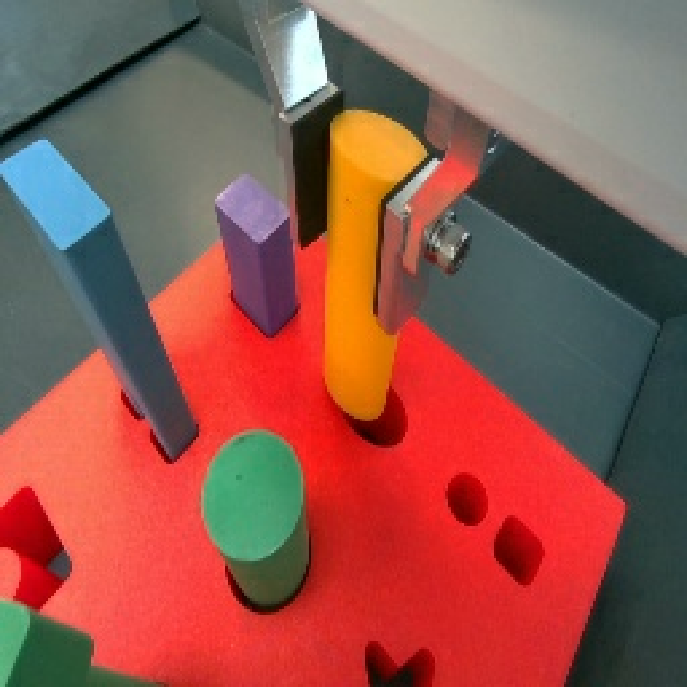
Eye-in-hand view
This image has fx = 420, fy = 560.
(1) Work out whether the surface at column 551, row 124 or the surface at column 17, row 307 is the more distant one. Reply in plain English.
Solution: It would be the surface at column 17, row 307.
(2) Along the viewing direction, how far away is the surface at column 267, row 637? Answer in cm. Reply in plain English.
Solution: The surface at column 267, row 637 sits about 16.0 cm away.
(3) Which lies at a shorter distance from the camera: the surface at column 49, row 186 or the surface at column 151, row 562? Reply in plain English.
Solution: The surface at column 49, row 186, it seems.
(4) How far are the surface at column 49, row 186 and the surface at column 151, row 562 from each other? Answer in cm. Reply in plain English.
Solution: About 11.4 cm.
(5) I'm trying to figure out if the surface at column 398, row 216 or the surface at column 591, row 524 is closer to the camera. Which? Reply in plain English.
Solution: The surface at column 398, row 216, I think.
